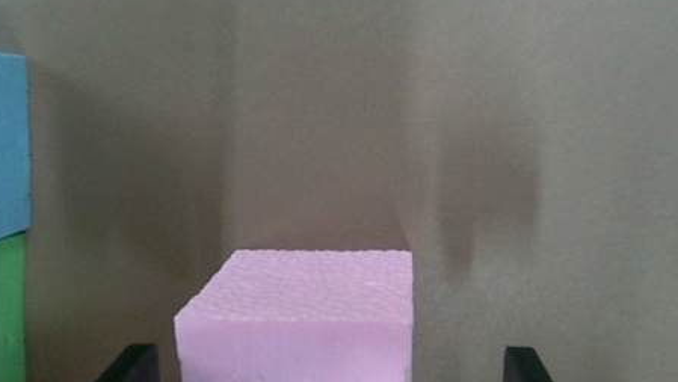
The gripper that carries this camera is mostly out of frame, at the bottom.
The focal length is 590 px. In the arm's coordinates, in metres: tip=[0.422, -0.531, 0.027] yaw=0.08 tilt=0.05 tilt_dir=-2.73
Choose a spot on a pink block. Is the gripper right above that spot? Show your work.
Pink block: pixel (295, 340)
Spot straight below the gripper: (331, 380)
Error right in the picture ≈ -0.004 m
Error up in the picture ≈ 0.023 m
Picture right, in the arm's axes = (cos(yaw), sin(yaw)) = (cos(0.08), sin(0.08)) = (0.997, 0.080)
Picture up, in the arm's axes = (-sin(yaw), cos(yaw)) = (-0.080, 0.997)
Move = error right · picture right + error up · picture up = -0.004 · (0.997, 0.080) + 0.023 · (-0.080, 0.997) = (-0.006, 0.023) m
Goal = tip + move = (0.422, -0.531) + (-0.006, 0.023) = (0.416, -0.508) m
Length of the move = √((-0.006)² + 0.023²) = 0.024 m
Lined up (within 0.02 m)? 0.024 ≥ 0.02, so no
